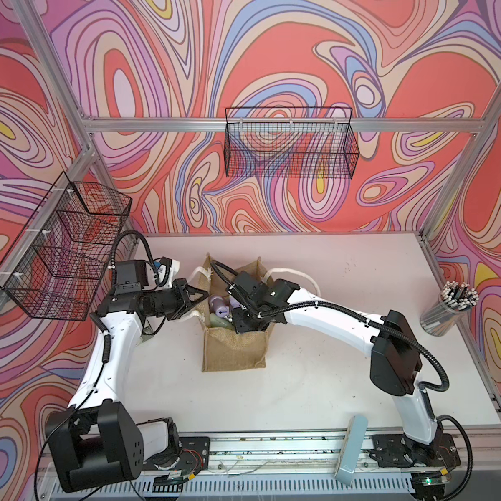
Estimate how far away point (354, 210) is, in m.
1.180
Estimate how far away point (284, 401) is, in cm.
84.0
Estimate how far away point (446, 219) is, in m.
1.144
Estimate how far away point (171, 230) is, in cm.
125.2
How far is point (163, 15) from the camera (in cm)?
73.5
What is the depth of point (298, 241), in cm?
125.5
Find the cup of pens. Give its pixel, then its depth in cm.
(455, 300), 82.3 cm
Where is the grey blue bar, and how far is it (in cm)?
(355, 438), 73.2 cm
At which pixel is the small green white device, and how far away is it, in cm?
(142, 337), 92.2 cm
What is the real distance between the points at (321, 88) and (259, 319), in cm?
67.5
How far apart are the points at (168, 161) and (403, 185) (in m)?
0.827
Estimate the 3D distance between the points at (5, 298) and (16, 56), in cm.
54.6
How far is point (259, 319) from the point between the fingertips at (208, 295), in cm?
21.1
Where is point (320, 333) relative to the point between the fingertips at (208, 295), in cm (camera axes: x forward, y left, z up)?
-20.0, -25.1, -5.2
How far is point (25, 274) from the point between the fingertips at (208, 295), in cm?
40.0
